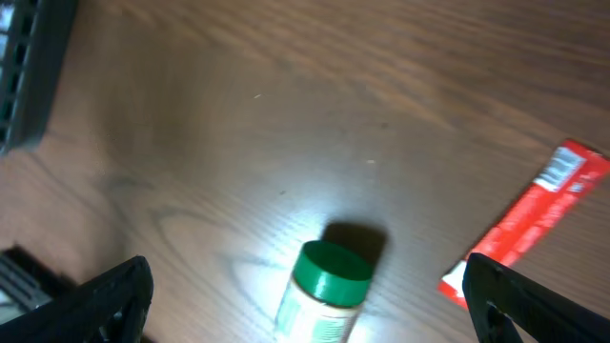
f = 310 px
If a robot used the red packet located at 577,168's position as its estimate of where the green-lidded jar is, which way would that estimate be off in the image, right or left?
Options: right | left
right
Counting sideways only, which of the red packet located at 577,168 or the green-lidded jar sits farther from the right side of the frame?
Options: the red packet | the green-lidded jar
the green-lidded jar
